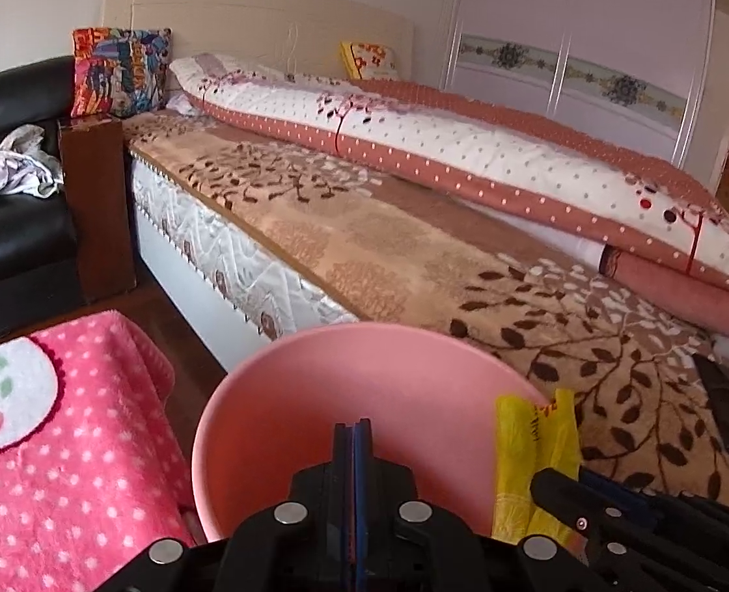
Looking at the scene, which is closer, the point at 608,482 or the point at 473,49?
the point at 608,482

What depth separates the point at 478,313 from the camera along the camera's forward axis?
1.194 ft

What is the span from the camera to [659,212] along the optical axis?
37.3 cm

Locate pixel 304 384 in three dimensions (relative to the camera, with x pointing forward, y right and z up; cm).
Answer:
(26.9, -4.1, -6.1)

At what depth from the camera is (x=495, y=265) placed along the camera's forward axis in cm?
43.7

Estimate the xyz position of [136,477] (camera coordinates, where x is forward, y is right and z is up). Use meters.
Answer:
(0.176, -0.124, -0.096)

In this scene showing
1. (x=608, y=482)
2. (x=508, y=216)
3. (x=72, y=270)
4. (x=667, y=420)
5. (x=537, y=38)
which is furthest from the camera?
(x=537, y=38)

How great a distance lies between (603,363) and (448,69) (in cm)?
285.7

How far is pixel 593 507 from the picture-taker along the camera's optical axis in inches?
4.74

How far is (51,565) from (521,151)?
0.63m

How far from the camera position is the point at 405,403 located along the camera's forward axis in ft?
1.00

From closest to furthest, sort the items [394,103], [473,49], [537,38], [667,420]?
[667,420] < [394,103] < [537,38] < [473,49]

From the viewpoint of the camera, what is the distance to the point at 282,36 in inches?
62.04

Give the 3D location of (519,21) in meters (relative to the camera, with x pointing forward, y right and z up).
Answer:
(2.096, 1.049, 1.876)

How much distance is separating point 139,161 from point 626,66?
2525 millimetres

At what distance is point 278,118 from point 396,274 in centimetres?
60.3

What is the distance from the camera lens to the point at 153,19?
113.4cm

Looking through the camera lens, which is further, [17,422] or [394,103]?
[394,103]

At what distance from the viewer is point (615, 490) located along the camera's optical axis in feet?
0.43

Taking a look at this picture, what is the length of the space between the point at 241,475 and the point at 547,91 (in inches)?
107.65

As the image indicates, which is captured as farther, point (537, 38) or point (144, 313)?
point (537, 38)

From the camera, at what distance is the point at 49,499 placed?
0.500 feet

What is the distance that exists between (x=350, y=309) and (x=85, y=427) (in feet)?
0.92
